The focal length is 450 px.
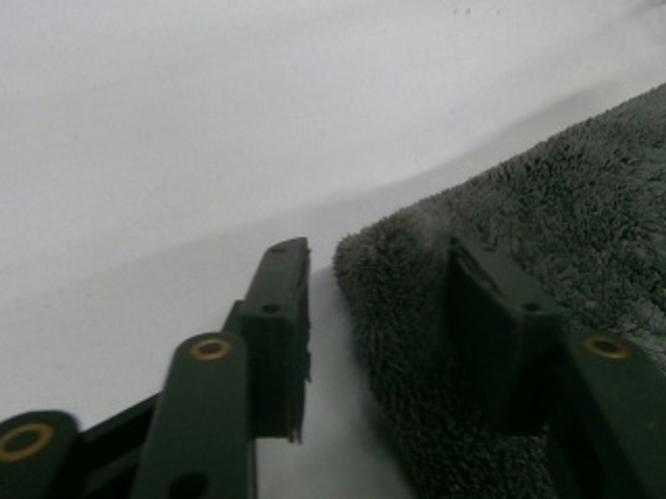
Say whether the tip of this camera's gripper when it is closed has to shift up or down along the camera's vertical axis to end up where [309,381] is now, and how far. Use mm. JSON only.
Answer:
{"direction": "down", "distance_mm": 26}

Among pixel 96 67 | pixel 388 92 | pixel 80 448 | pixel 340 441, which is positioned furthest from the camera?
pixel 388 92

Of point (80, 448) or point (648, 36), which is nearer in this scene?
point (80, 448)

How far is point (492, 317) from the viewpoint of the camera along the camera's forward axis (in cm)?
7.7

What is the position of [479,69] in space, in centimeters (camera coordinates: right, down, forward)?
(5.6, -6.9, 17.2)

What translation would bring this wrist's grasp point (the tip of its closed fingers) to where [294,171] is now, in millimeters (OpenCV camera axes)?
(-21, -31, 23)

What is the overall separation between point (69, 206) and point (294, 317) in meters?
0.081

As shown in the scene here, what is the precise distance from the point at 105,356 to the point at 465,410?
0.082 metres

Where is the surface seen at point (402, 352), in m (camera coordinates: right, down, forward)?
(0.014, 0.021, 0.093)

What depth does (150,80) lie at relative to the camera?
138 mm

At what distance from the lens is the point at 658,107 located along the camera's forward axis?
0.416 ft

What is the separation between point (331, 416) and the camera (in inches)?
4.44

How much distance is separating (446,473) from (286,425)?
0.032 metres

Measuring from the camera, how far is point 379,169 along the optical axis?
5.66 inches

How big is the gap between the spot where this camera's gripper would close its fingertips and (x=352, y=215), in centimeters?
2.8

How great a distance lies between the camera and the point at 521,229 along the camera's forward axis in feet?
0.335

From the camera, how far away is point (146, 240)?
119 millimetres

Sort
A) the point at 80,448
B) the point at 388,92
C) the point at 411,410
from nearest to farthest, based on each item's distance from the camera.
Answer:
the point at 80,448
the point at 411,410
the point at 388,92

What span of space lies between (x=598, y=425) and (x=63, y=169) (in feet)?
0.434

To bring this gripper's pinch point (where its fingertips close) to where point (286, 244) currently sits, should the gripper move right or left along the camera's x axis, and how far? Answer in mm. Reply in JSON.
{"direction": "left", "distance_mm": 19}

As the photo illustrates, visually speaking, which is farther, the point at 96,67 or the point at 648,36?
the point at 648,36

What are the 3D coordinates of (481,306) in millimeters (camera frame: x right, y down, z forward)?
(27, 10, 81)

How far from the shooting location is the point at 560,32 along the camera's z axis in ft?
0.628

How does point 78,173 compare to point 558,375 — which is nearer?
point 558,375

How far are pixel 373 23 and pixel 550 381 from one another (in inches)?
5.69

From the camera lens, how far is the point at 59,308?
10.8cm
